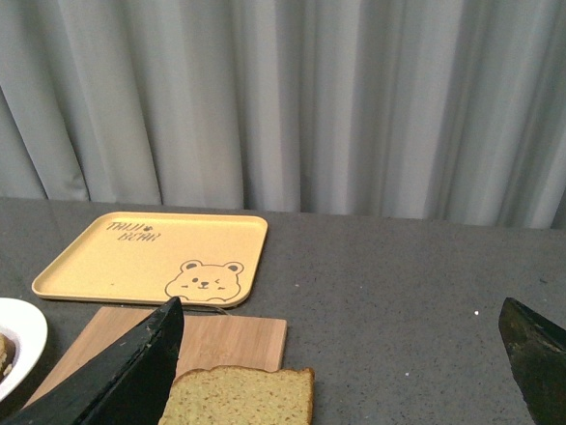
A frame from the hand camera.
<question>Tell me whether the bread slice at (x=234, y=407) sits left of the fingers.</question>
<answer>Yep</answer>
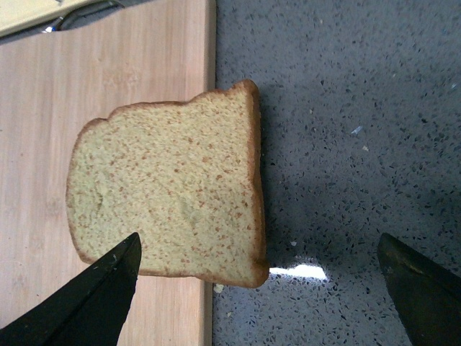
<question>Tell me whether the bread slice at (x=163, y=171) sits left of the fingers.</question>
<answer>Yep</answer>
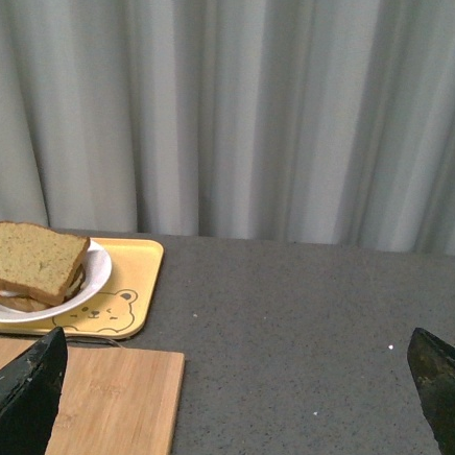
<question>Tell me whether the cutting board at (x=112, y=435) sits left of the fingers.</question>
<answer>Yep</answer>
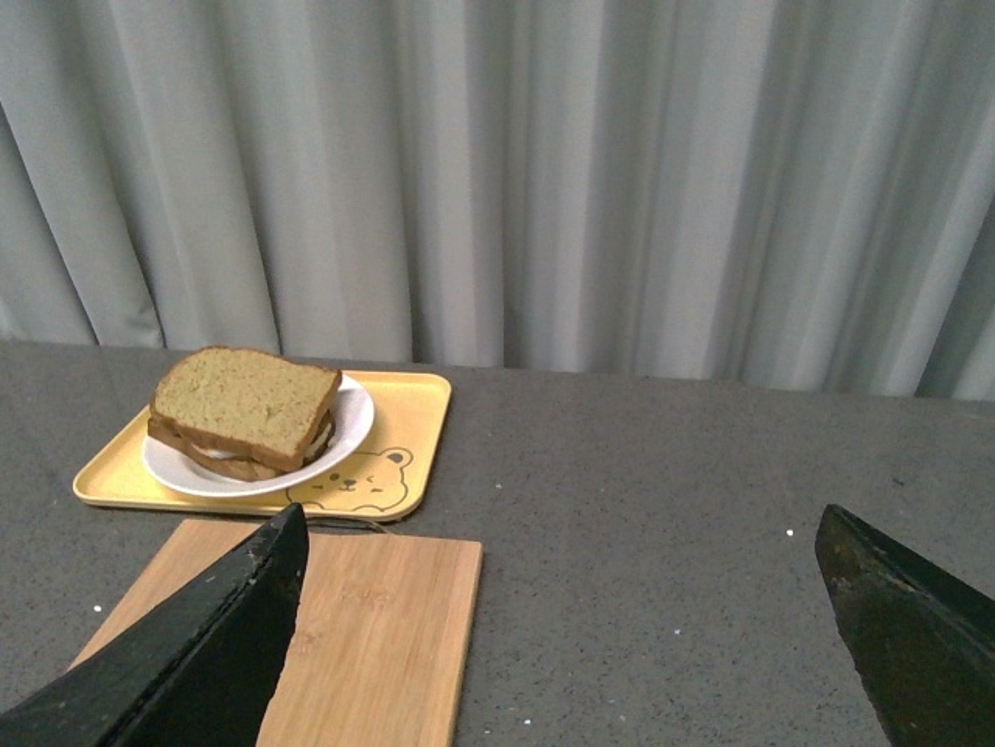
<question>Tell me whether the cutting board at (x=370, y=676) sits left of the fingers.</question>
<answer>Yep</answer>
